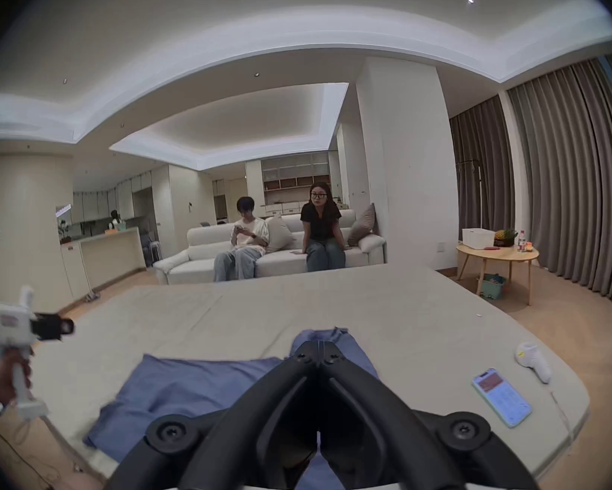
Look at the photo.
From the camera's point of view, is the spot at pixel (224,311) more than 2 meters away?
No.
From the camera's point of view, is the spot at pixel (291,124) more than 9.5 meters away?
No.
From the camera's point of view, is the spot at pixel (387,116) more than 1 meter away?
Yes.
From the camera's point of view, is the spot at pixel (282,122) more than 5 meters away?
No.
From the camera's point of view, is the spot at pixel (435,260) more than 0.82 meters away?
Yes.
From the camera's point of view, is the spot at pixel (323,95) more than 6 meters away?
No.
